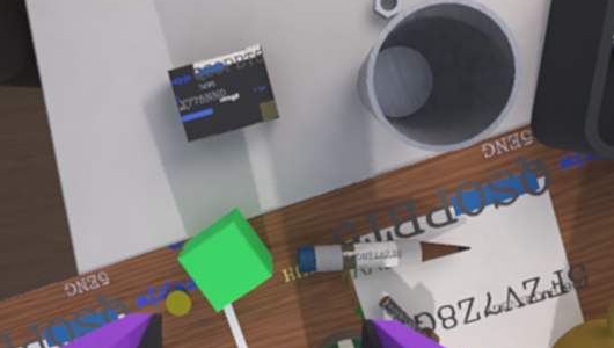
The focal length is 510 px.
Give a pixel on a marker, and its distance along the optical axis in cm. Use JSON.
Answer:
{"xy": [372, 254], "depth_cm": 34.5}

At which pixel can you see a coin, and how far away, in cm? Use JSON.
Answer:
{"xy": [178, 302], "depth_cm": 35.5}

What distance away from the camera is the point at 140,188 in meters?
0.344

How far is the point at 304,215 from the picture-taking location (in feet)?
1.163

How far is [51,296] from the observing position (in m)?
0.349

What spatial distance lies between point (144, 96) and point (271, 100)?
91 mm

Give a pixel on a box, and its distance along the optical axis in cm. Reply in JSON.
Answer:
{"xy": [224, 93], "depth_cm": 31.4}

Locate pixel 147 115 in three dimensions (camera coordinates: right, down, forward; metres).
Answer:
(-0.109, -0.040, 0.337)

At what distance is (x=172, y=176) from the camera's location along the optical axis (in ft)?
1.131

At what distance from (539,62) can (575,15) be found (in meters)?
0.040

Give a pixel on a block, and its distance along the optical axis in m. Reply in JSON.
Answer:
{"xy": [226, 260], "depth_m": 0.311}

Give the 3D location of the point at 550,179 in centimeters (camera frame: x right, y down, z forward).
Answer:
(16.2, 0.4, 36.4)

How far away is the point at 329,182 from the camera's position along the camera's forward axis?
354 millimetres

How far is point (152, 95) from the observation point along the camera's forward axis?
0.336 m

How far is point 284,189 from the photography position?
352 mm

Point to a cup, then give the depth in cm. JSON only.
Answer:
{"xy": [441, 74], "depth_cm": 33.1}

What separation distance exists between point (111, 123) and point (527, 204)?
290 mm

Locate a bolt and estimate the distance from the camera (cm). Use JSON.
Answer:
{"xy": [404, 318], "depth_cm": 35.7}

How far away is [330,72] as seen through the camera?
0.343 meters
